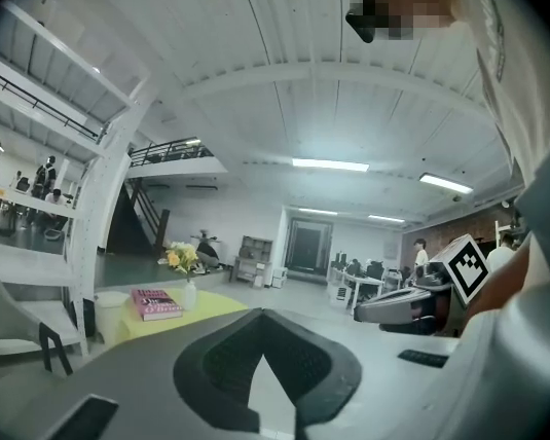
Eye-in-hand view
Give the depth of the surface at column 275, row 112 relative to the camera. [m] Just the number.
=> 1.98
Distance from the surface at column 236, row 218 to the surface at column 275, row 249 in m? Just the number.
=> 1.49
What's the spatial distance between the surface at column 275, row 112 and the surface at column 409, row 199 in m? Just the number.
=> 4.13
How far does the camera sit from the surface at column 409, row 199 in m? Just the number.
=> 3.55
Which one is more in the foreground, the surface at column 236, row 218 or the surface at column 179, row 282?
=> surface at column 179, row 282
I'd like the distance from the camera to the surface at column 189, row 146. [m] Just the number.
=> 4.52
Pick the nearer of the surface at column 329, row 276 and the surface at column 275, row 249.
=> surface at column 275, row 249
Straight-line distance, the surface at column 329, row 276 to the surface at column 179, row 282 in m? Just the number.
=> 5.68
